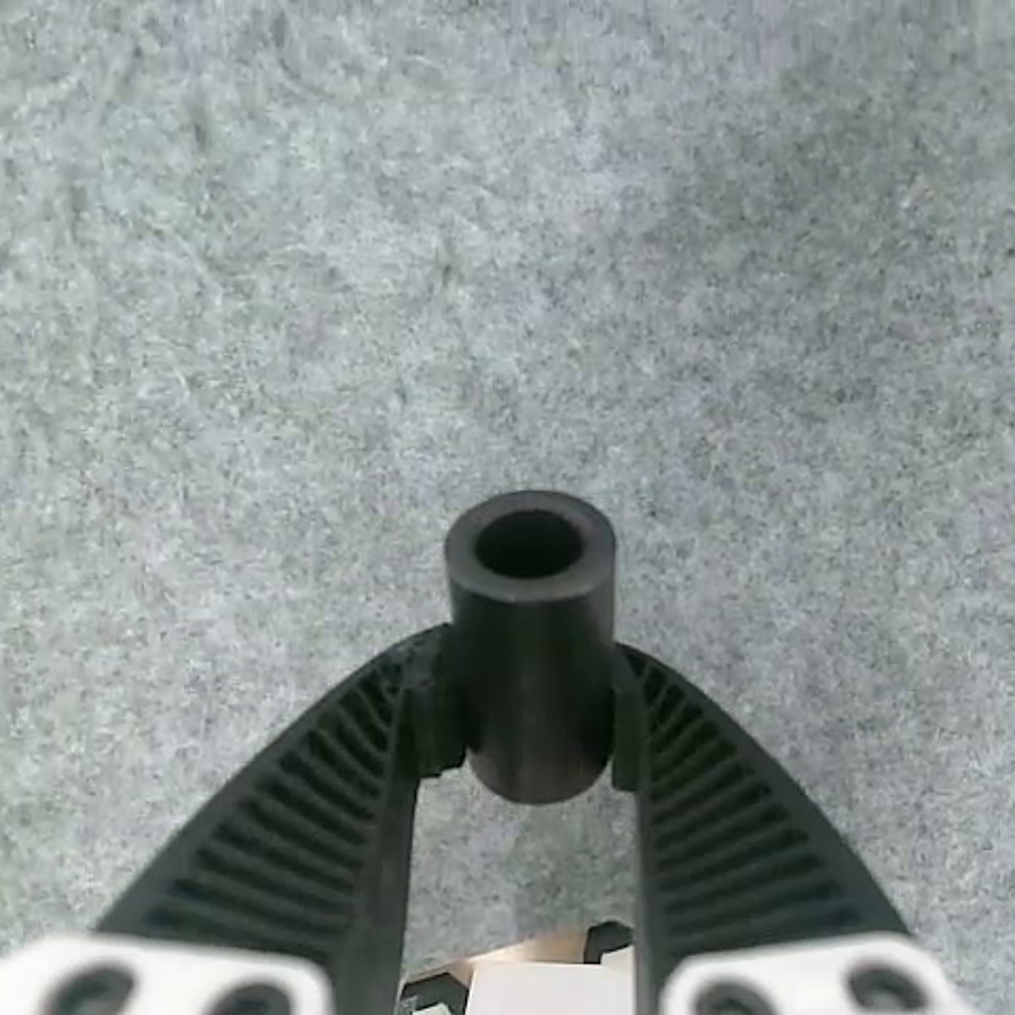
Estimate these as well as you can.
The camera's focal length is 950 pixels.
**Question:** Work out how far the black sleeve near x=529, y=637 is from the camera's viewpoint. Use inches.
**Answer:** 4 in

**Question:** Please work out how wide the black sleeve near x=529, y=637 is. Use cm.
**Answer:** 2 cm

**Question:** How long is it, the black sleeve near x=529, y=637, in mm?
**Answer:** 44 mm

